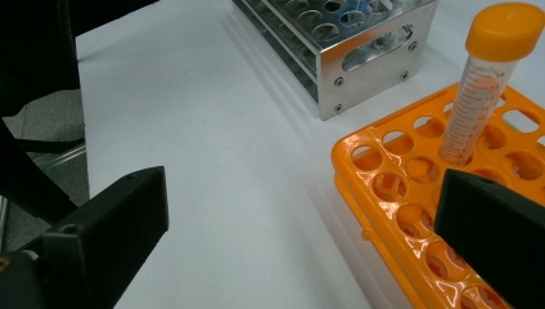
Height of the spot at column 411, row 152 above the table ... 2 inches
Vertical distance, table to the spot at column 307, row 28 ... 3 inches
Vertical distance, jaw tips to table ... 4 inches
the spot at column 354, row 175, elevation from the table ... 2 inches
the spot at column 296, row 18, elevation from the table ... 3 inches
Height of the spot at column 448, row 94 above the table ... 2 inches
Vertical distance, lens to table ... 8 inches
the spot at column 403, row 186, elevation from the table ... 2 inches
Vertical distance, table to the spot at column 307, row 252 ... 0 inches
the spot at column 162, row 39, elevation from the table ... 0 inches
